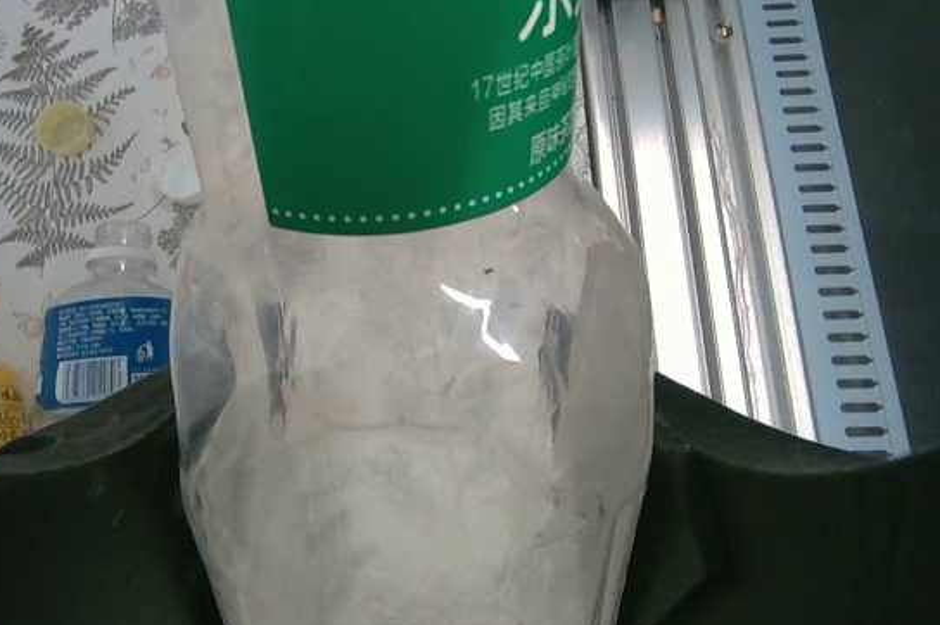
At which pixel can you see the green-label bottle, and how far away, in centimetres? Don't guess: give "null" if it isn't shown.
(400, 78), 5.4 cm
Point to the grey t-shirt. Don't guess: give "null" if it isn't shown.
null
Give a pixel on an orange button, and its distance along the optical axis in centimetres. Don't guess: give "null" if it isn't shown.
null
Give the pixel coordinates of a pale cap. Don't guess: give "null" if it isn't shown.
(180, 173)
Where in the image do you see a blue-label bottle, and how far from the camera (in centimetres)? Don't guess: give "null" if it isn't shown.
(114, 328), 29.4 cm
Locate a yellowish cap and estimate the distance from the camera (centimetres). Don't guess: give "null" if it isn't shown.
(68, 130), 38.9 cm
